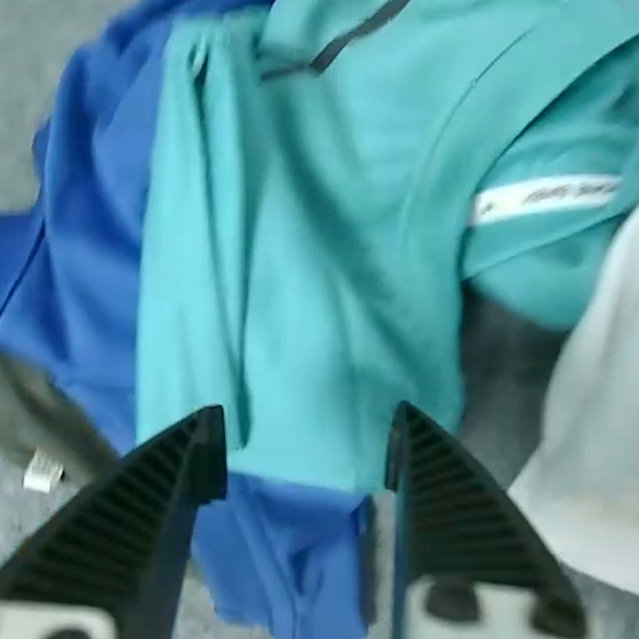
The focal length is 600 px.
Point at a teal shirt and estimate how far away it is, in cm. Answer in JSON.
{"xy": [313, 236], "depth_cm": 16.8}
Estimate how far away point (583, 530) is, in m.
0.190
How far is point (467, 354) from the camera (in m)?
0.209
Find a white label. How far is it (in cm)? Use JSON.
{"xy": [565, 192], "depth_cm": 18.1}
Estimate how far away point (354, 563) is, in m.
0.196
